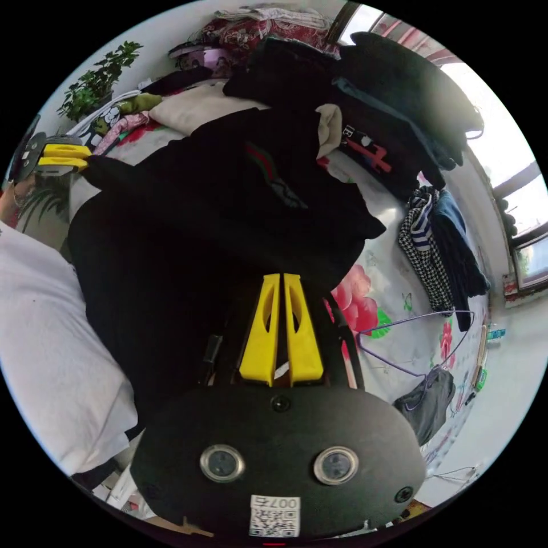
- what is distance of the surface at (362, 177) to the camera
In inches, please. No need to be exact. Say it as you would aloud.
- Fifteen inches.
- How far back from the lens is the surface at (382, 200) (inches)? No need to be exact. Say it as you would aloud.
- Fifteen inches.
- quick q: the surface at (381, 205) farther from cam than the surface at (397, 389)?
- Yes.
- At what distance from the camera does the surface at (398, 192) appear (inches)? No need to be exact. Say it as you would aloud.
- Fifteen inches.
